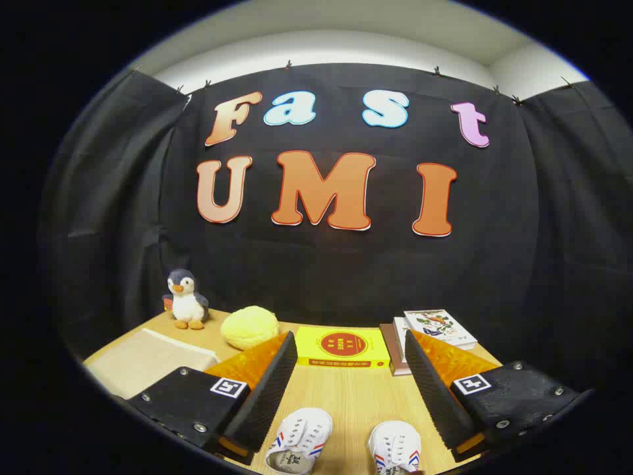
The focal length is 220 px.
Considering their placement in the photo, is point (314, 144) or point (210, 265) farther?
point (210, 265)

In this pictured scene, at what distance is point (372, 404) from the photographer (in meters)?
0.30

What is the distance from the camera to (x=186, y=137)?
0.88 metres

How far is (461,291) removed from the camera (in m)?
0.69

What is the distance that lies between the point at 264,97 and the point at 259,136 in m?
0.26

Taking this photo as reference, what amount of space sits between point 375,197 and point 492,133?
2.239ft

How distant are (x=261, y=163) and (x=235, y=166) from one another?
0.405 ft

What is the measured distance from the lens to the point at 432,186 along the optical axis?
2.282ft

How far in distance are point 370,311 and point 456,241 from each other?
45.3cm

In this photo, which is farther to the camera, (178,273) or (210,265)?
(210,265)

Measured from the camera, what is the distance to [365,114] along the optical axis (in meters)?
0.72

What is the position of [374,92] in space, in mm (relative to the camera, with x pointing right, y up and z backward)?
(214, 721, -701)

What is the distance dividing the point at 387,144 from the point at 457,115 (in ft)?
1.29

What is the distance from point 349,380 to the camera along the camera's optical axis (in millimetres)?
403

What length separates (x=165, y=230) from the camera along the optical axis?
36.25 inches

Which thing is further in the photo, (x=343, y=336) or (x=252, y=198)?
(x=252, y=198)

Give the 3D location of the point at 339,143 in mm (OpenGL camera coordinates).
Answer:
(74, 409, -747)

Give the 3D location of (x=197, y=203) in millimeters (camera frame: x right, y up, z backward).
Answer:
(-557, 182, -887)

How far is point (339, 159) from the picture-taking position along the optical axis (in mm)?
750

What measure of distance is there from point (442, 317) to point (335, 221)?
522 mm

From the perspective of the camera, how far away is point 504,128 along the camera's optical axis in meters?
0.59
